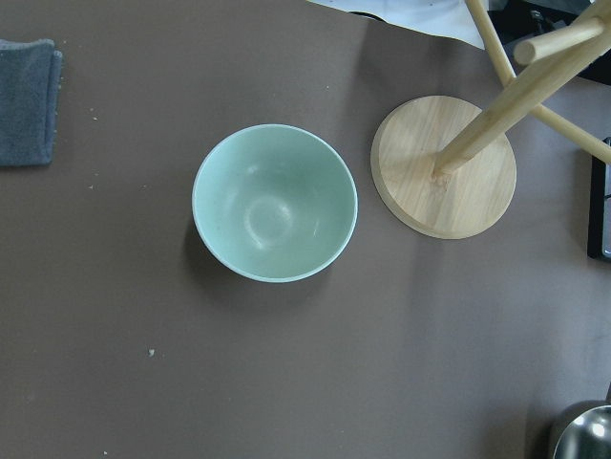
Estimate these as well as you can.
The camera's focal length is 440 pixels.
**Would the pale green bowl make it through a 7.8cm-wide passage?**
No

